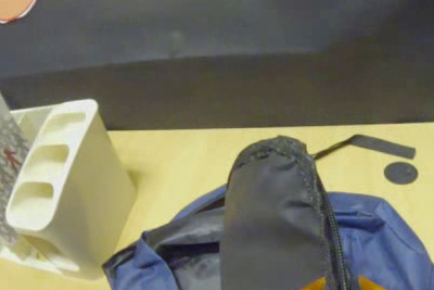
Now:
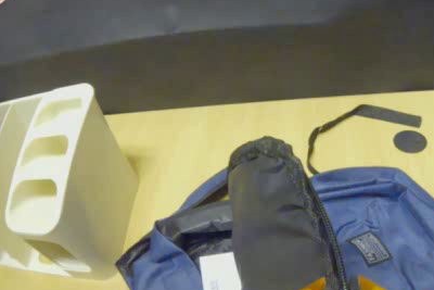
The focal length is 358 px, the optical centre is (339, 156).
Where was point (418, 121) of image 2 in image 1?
[411, 152]
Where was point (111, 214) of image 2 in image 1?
[107, 221]
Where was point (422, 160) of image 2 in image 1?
[410, 192]
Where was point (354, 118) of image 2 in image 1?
[347, 148]
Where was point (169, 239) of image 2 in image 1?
[152, 248]
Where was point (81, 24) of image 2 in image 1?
[95, 43]
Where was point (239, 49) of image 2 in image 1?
[239, 75]
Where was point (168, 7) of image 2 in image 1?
[174, 31]
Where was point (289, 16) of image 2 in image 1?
[285, 44]
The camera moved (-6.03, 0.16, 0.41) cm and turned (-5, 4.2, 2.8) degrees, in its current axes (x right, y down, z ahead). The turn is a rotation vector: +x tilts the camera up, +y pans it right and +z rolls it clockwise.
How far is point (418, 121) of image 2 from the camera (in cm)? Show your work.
In image 1: (411, 152)
Lens distortion: too large to triangulate
Depth ~ 63.6 cm
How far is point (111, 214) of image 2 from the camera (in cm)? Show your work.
In image 1: (107, 221)
Lens distortion: too large to triangulate
Depth ~ 42.5 cm
